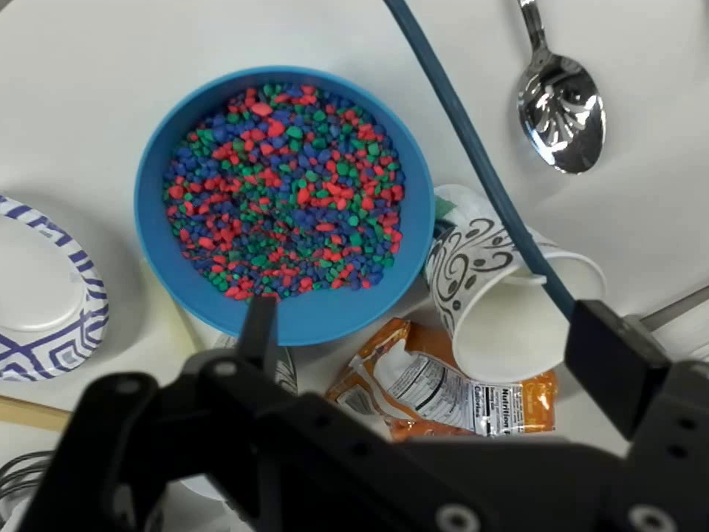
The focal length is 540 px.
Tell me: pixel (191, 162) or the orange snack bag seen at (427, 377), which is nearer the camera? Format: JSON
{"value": "pixel (191, 162)"}

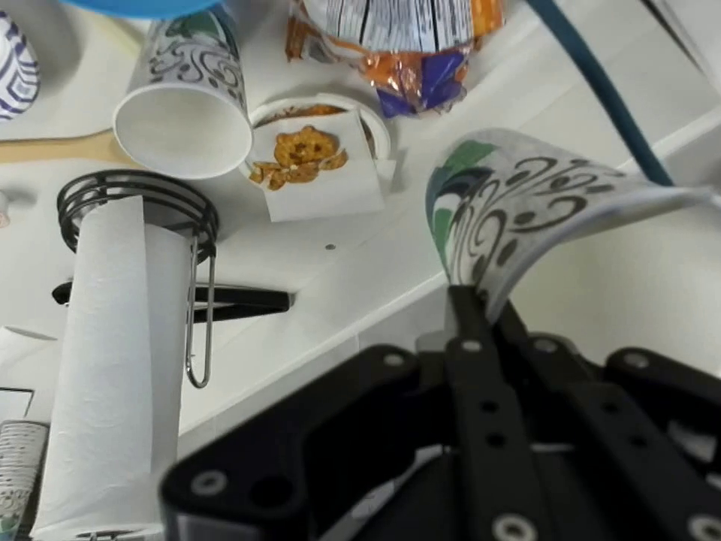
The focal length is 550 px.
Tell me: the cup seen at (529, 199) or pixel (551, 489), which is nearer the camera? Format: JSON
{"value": "pixel (551, 489)"}

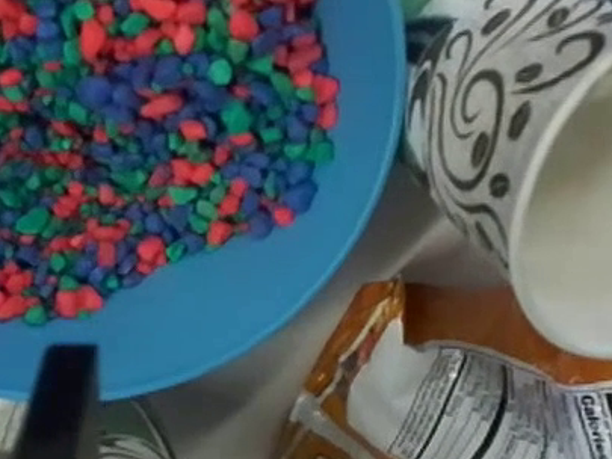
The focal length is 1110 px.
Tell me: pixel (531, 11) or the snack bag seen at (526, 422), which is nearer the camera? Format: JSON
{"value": "pixel (531, 11)"}

